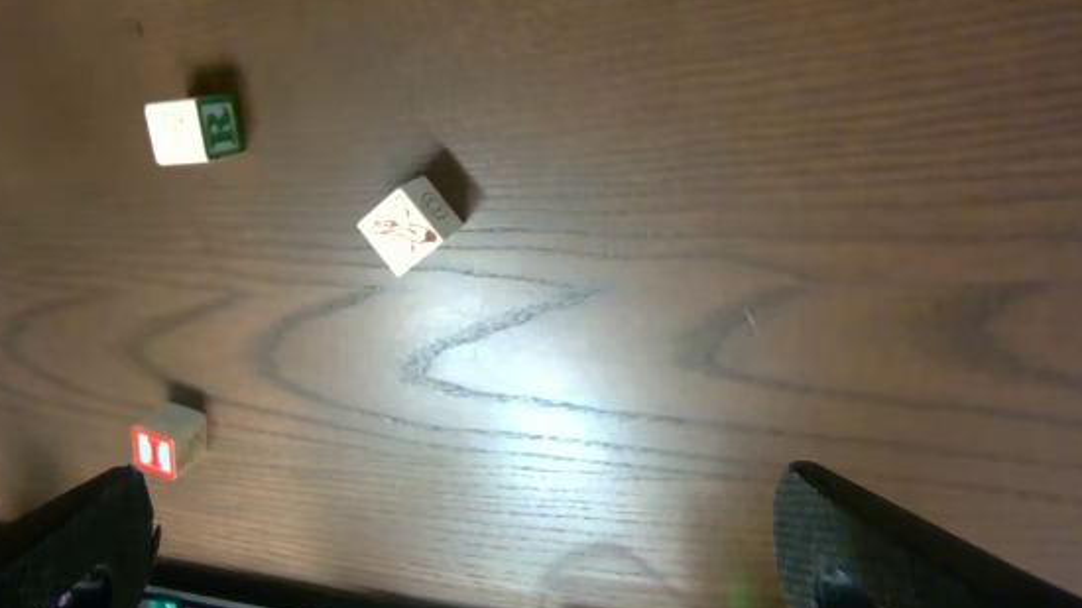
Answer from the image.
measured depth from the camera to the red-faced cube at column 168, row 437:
37.1 cm
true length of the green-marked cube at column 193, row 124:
4.2 cm
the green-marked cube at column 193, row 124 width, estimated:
2.9 cm
